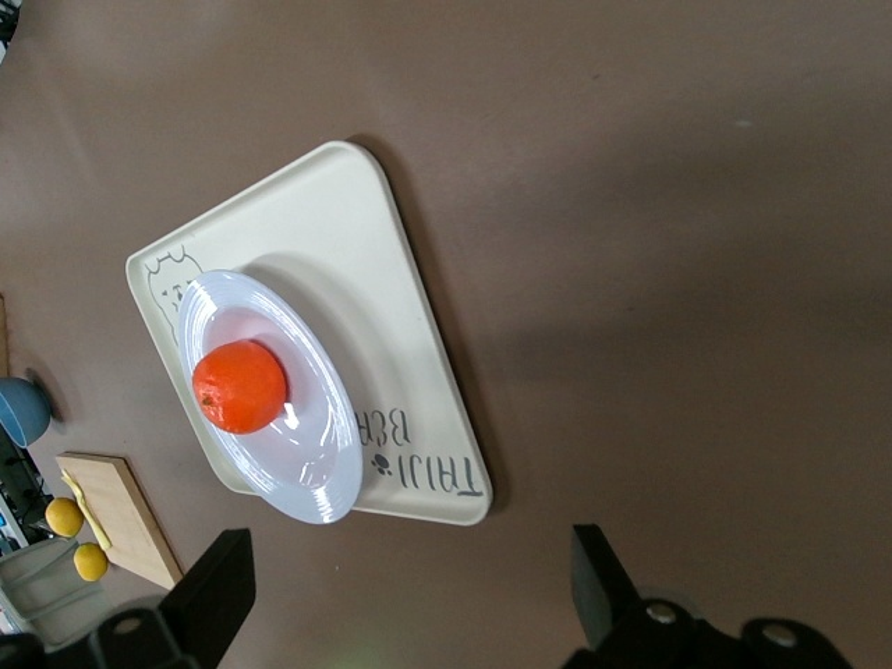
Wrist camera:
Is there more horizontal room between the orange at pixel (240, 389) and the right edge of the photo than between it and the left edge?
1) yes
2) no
1
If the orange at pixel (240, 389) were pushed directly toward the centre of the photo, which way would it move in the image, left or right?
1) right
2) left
1
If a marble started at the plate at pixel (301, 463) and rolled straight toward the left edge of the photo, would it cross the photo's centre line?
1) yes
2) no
2
